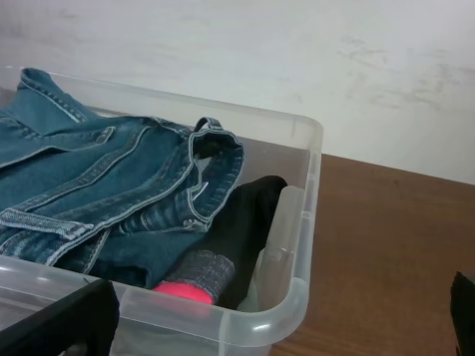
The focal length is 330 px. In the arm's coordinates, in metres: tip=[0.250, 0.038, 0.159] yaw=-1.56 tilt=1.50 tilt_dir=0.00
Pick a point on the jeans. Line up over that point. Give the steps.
Jeans: pixel (83, 179)
Spot straight below the gripper: below the picture
Offset right in the picture ≈ -0.141 m
Offset up in the picture ≈ 0.157 m
Picture right, in the arm's axes = (cos(yaw), sin(yaw)) = (cos(-1.56), sin(-1.56)) = (0.011, -1.000)
Picture up, in the arm's axes = (-sin(yaw), cos(yaw)) = (1.000, 0.011)
Move = offset right · picture right + offset up · picture up = -0.141 · (0.011, -1.000) + 0.157 · (1.000, 0.011) = (0.155, 0.143) m
Goal = tip + move = (0.250, 0.038) + (0.155, 0.143) = (0.405, 0.181) m
Length of the move = √(0.155² + 0.143²) = 0.211 m
Lined up before moving (within 0.02 m)? 0.211 ≥ 0.02, so no
